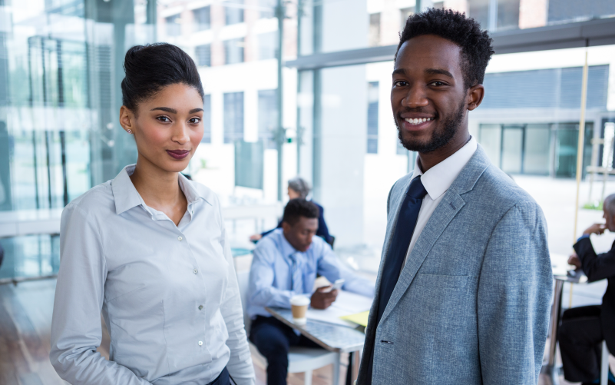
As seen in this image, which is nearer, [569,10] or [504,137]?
[569,10]

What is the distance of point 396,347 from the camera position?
42.8 inches

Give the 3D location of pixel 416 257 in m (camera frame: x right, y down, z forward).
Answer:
(0.24, 0.15, 1.05)

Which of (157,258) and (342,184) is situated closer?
(157,258)

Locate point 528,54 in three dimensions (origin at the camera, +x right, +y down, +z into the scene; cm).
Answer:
(205, -128, 436)

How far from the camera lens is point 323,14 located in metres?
6.48

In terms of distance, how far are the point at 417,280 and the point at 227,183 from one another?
5477 millimetres

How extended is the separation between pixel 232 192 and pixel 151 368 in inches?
207

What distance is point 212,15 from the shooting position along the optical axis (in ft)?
20.2

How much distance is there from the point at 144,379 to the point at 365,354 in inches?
22.1

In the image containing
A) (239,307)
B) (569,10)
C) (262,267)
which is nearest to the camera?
(239,307)

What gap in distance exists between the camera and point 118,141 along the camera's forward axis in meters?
5.66

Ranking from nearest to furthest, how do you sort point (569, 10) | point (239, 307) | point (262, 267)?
point (239, 307) < point (262, 267) < point (569, 10)

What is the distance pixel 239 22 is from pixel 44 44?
2.39 m

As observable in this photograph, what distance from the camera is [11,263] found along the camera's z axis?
5547 millimetres

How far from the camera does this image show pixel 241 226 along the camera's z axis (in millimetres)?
6469

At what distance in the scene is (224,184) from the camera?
20.8 feet

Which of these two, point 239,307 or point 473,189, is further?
point 239,307

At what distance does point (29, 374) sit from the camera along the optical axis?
11.1 ft

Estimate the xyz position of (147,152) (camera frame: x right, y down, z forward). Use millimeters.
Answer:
(-414, -103, 1216)

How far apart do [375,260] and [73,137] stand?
403cm

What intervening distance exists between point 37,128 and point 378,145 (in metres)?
4.09

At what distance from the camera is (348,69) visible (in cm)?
639
